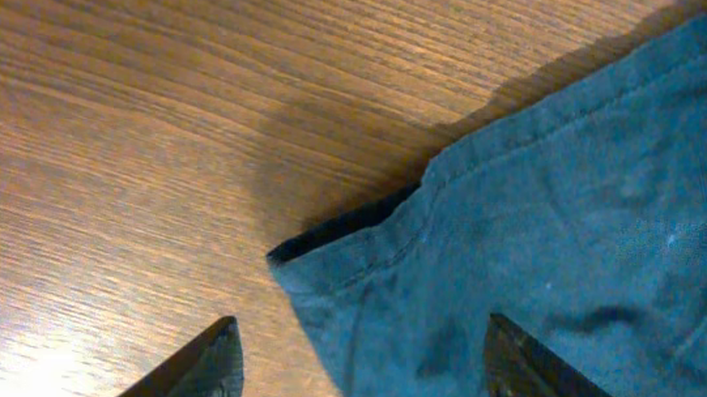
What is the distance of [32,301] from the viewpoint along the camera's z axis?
0.162 m

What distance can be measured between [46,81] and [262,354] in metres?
0.126

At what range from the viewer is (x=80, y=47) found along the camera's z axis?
5.90 inches

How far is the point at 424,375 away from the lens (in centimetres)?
16.7

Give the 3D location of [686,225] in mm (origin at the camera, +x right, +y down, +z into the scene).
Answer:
(129, 10, 159)

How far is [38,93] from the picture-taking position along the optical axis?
152mm

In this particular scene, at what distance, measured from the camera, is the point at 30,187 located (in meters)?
0.156

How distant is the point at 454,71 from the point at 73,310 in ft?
0.549

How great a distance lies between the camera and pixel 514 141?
0.506 feet

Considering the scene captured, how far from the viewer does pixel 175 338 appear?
0.165m

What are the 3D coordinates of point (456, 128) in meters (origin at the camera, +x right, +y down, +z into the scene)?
(0.038, -0.026, 0.154)

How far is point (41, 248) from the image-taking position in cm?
16.0

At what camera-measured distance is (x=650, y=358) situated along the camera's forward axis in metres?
0.167

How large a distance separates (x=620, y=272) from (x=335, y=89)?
0.427 feet

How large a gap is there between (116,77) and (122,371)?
0.364 ft

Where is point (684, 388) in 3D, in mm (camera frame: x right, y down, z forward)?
(135, 78, 169)

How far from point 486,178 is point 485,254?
29mm
